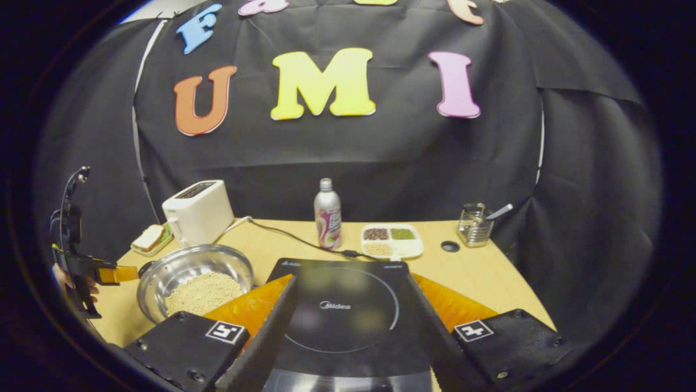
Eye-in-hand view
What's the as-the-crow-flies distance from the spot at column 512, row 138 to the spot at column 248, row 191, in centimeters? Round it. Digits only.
108
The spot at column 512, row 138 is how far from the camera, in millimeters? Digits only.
609
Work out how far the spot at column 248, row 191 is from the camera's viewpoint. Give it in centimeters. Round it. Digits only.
76
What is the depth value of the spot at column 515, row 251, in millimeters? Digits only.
726
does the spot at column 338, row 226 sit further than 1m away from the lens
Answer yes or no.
No.
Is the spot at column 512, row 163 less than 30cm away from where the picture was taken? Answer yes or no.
No.
